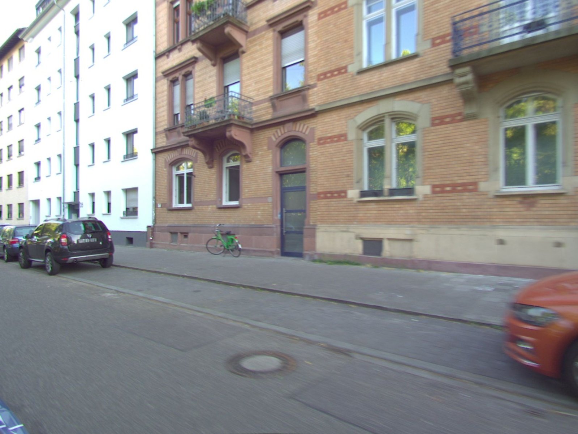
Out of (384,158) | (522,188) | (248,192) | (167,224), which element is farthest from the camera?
(167,224)

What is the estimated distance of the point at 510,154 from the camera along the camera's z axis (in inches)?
347

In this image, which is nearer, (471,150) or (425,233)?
(471,150)

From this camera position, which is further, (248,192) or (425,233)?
(248,192)

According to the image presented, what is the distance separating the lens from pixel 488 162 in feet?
27.6

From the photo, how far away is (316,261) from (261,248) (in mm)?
2368

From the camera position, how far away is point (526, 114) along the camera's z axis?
27.4 feet

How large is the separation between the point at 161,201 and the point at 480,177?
13.4 meters

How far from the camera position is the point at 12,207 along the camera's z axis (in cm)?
3193

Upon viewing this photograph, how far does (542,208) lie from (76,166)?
25.7m

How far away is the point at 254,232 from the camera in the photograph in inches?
507

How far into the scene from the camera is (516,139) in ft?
28.8

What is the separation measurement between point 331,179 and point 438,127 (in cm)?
324

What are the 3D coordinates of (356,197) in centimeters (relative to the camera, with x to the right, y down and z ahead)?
(194, -55, 1045)

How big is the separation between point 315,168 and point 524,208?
5.57 meters

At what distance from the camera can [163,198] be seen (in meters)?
16.7

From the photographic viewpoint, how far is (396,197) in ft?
31.6

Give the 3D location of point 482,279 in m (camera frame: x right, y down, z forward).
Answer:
(4.18, 1.30, 8.01)

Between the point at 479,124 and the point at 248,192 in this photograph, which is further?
the point at 248,192

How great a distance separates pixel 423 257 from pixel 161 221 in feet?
39.7

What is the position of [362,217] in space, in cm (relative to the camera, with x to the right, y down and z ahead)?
(209, 1, 1033)

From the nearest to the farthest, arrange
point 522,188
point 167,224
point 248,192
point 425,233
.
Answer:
point 522,188 → point 425,233 → point 248,192 → point 167,224

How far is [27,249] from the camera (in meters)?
11.5
